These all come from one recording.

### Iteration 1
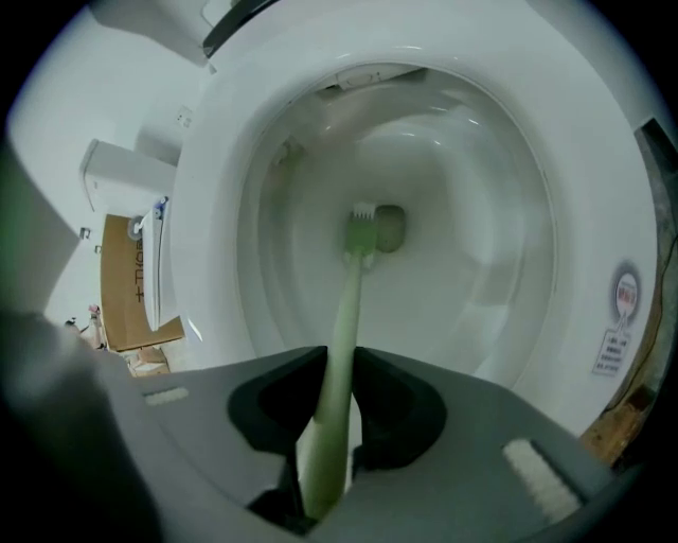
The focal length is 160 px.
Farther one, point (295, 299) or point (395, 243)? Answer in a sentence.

Point (395, 243) is the more distant one.

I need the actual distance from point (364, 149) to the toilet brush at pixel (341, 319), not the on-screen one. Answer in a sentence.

The distance is about 25.4 cm.

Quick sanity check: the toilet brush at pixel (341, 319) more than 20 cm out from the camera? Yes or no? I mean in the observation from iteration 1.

no

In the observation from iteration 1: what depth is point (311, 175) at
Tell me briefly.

Roughly 23.6 cm.


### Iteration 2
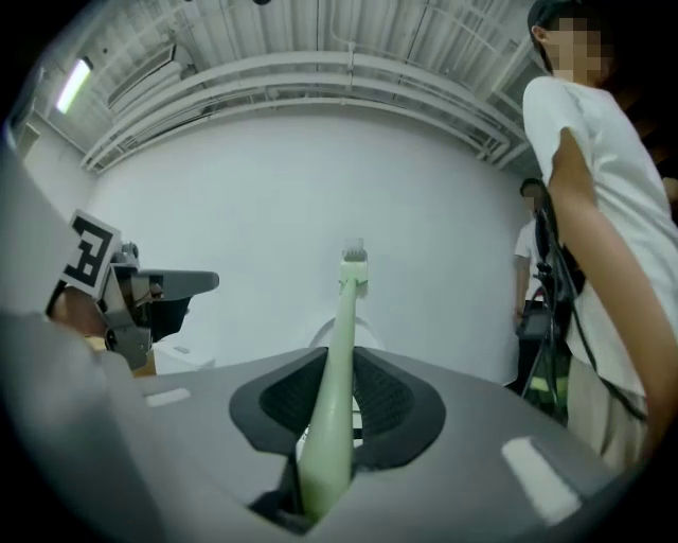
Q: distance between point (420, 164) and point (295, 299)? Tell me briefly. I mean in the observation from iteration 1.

approx 28.1 cm

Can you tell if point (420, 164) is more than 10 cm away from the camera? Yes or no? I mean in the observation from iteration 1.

yes

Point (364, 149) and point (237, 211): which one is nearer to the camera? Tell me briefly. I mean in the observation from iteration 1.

Point (237, 211), I think.

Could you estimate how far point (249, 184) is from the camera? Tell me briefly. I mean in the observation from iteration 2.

Roughly 85.6 cm.

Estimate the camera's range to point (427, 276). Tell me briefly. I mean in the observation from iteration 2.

Looks like 84.3 cm.

